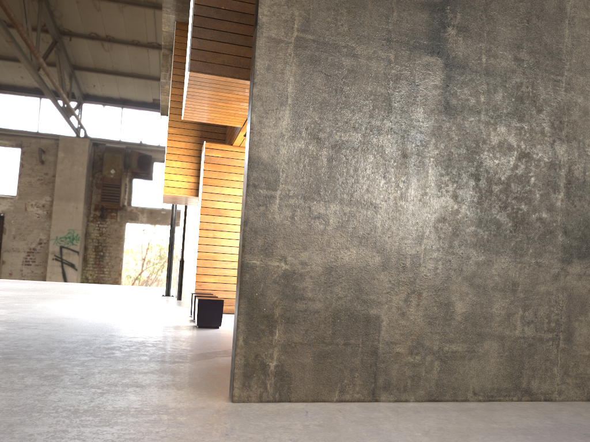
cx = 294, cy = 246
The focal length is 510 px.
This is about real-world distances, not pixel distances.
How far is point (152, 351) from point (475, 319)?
9.32 feet

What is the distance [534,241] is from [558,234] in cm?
21

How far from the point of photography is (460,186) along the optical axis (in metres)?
3.49

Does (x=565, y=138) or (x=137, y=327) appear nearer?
(x=565, y=138)

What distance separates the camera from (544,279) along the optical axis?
363cm

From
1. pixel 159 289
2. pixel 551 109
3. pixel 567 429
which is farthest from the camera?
pixel 159 289

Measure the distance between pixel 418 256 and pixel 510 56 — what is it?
5.28 ft

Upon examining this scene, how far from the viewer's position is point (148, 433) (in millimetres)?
2401

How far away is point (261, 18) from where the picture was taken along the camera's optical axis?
318cm

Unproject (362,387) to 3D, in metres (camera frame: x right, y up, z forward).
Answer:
(0.43, -0.90, 3.26)

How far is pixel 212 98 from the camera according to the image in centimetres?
681

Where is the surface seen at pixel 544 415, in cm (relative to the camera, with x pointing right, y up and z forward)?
(156, -106, 320)

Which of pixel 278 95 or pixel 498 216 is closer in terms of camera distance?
pixel 278 95

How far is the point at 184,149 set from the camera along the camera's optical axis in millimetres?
10254

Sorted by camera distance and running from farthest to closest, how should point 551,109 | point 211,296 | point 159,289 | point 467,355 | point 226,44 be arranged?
point 159,289 > point 211,296 > point 226,44 > point 551,109 > point 467,355

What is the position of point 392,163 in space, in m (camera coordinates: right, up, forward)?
(0.64, 0.55, 3.37)

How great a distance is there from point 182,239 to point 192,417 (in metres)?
9.95

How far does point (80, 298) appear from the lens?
10.9m

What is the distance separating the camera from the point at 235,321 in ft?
10.3

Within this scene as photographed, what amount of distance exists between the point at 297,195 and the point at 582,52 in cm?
247

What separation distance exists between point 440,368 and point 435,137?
1.55 m

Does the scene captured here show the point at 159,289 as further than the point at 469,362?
Yes

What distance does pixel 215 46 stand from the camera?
19.8 ft
